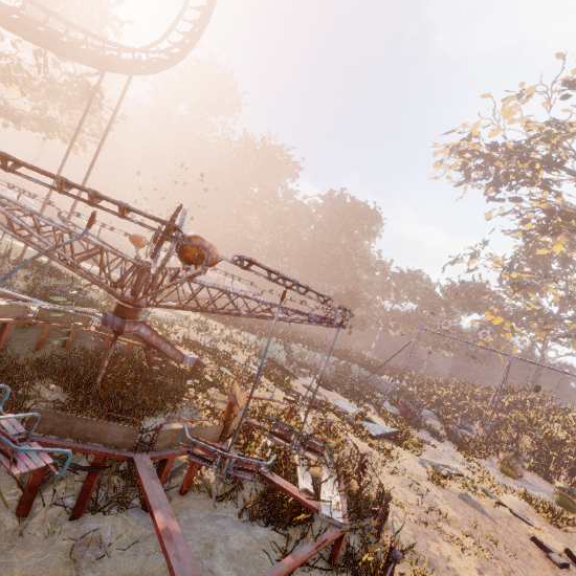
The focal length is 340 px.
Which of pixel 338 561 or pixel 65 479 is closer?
pixel 65 479

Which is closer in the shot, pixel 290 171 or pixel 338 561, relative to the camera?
pixel 338 561

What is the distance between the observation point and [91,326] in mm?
11147

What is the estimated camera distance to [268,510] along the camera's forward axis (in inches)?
252

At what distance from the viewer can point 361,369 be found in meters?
32.4

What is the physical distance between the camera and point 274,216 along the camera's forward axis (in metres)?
73.9

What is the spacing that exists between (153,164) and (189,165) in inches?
256

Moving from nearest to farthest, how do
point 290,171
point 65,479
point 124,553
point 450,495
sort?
1. point 124,553
2. point 65,479
3. point 450,495
4. point 290,171

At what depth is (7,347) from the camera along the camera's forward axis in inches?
388

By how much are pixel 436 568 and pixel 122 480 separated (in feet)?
20.4

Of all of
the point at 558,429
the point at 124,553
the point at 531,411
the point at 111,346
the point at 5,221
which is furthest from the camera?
the point at 531,411

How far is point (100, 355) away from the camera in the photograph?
10.5 meters

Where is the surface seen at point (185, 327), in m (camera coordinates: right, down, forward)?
(-5.99, 2.27, 19.57)

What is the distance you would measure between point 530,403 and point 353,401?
20.8m

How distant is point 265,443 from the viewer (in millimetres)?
6999

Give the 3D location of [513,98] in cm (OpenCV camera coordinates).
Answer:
(1549, -1302, 2302)

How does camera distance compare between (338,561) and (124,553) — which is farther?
(338,561)

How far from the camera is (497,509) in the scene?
12.1 metres

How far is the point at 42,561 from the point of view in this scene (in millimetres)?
4123

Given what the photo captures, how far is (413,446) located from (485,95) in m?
23.7

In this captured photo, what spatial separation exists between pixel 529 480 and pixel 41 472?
77.8ft

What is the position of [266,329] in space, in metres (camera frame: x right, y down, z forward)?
(-2.05, 3.84, 31.51)

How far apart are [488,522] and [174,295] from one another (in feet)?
81.2
